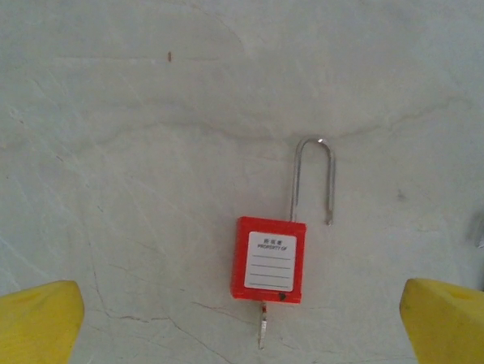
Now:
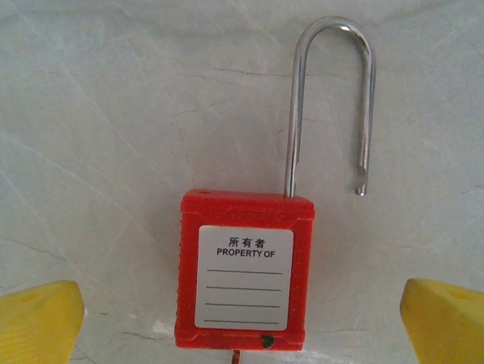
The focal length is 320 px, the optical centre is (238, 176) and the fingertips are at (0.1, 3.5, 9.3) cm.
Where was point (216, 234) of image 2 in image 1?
[257, 236]
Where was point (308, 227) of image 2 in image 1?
[303, 236]
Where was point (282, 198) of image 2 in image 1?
[290, 221]
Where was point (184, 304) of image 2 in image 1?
[239, 273]
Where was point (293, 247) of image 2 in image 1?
[296, 245]
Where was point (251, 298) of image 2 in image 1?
[274, 272]
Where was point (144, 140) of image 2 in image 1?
[215, 189]
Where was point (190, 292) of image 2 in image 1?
[242, 267]
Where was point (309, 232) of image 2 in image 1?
[304, 238]
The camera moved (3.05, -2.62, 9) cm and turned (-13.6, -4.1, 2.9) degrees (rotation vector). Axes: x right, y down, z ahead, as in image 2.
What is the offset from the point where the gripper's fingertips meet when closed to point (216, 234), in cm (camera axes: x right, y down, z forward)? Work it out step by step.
In image 1: (257, 236)
Lens distortion: small
With the camera's turn undone = (257, 236) rotated by (13.6, 4.1, -2.9) degrees = (281, 158)
Disparity in y = 158 − 234 = -76 px
Pixels from centre = 158 − 176 = -18 px
Depth = (focal length × move down − pixels from centre × move ahead) ÷ disparity = (320 × (-2.62) − (-18) × 9) ÷ (-76) = (-838.4 − (-162)) ÷ (-76) = -676.4 ÷ (-76) = 8.9 cm
Right of the camera = (x − centre x) × depth ÷ focal length = (216 − 238) × 8.9 ÷ 320 = -0.6 cm
Down from the camera = (y − centre y) × depth ÷ focal length = (234 − 176) × 8.9 ÷ 320 = 1.6 cm
From the fingertips = (right, down, depth) − fingertips = (-0.6, 1.6, 8.9) − (0.1, 3.5, 9.3) = (-0.7, -1.9, -0.4) cm
Between the fingers? no
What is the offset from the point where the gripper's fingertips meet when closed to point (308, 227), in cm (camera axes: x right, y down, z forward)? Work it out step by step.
In image 1: (303, 236)
Lens distortion: small
With the camera's turn undone = (303, 236) rotated by (13.6, 4.1, -2.9) degrees = (327, 156)
Disparity in y = 156 − 227 = -71 px
Pixels from centre = 156 − 176 = -20 px
Depth = (focal length × move down − pixels from centre × move ahead) ÷ disparity = (320 × (-2.62) − (-20) × 9) ÷ (-71) = (-838.4 − (-180)) ÷ (-71) = -658.4 ÷ (-71) = 9.3 cm
Right of the camera = (x − centre x) × depth ÷ focal length = (308 − 238) × 9.3 ÷ 320 = 2.0 cm
Down from the camera = (y − centre y) × depth ÷ focal length = (227 − 176) × 9.3 ÷ 320 = 1.5 cm
From the fingertips = (right, down, depth) − fingertips = (2.0, 1.5, 9.3) − (0.1, 3.5, 9.3) = (1.9, -2.0, 0.0) cm
Between the fingers? no
